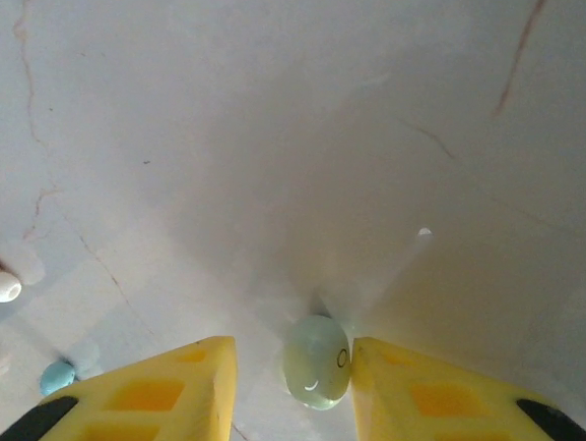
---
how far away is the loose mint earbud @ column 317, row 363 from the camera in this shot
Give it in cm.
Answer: 8.8 centimetres.
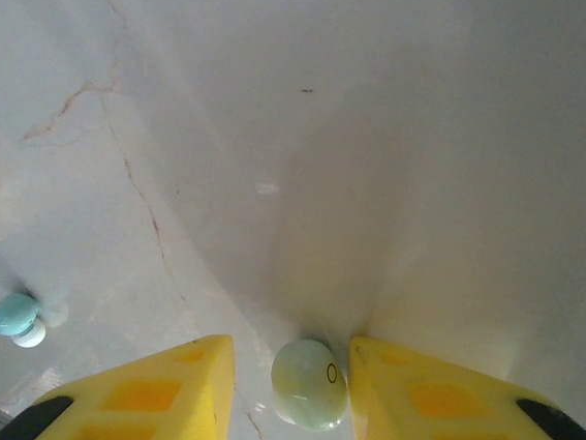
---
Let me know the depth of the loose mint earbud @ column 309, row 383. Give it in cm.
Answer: 8.6 centimetres.
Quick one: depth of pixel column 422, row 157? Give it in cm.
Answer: 6.2 centimetres.
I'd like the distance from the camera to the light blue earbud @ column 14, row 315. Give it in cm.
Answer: 15.2 centimetres.
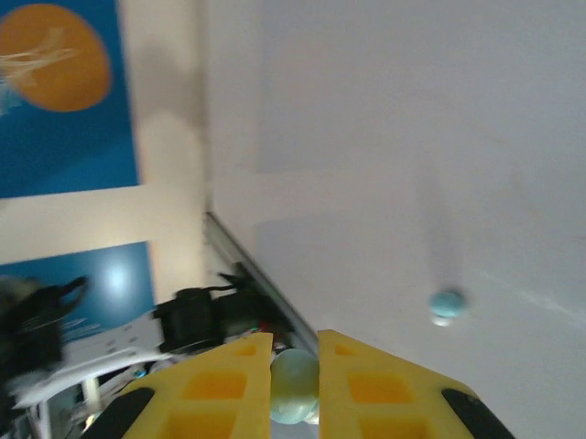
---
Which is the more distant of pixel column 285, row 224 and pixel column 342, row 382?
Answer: Pixel column 285, row 224.
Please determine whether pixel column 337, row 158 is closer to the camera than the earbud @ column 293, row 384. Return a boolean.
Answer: False
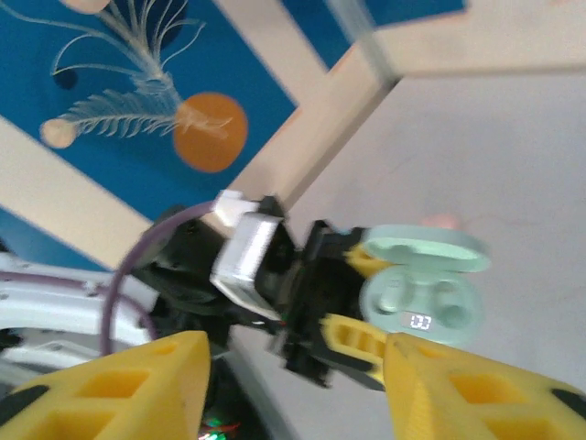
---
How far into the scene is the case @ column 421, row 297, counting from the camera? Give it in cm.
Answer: 18.5 centimetres.
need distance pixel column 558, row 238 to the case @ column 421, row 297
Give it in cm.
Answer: 36.2 centimetres.
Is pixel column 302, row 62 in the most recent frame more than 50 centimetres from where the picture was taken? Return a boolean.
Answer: True
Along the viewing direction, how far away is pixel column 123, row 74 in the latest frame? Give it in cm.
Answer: 64.7 centimetres.
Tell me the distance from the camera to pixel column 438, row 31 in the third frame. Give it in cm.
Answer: 21.9 centimetres.
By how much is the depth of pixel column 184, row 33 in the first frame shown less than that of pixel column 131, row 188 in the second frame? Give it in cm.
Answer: 2.4 centimetres.
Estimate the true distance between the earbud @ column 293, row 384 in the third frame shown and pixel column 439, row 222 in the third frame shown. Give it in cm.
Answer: 18.8 centimetres.
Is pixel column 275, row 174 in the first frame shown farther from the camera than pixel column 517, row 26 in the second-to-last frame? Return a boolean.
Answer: False
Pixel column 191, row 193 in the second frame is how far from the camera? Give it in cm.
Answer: 8.8 centimetres.
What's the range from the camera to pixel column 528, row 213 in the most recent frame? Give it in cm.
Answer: 47.9 centimetres.
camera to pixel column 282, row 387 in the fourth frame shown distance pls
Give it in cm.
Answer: 55.4 centimetres.
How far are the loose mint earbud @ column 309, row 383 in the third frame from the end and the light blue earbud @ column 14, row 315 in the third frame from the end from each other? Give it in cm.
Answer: 12.8 centimetres.
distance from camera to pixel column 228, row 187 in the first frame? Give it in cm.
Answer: 8.7 centimetres.
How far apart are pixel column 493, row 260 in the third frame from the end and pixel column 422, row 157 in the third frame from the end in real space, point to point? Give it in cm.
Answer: 2.1 centimetres.
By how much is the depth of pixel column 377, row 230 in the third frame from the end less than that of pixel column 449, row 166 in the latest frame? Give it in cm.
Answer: 54.0 centimetres.
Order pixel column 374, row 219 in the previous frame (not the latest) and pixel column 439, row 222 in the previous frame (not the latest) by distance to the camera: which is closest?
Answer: Pixel column 439, row 222 in the previous frame (not the latest).
